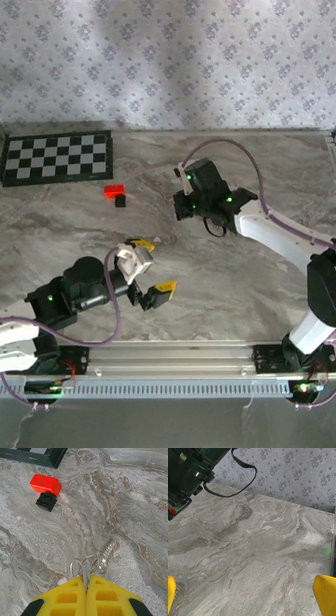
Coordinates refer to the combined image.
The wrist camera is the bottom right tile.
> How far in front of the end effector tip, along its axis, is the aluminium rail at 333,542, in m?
0.305 m.
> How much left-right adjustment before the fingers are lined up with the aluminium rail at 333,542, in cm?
Right by 28.3 cm.
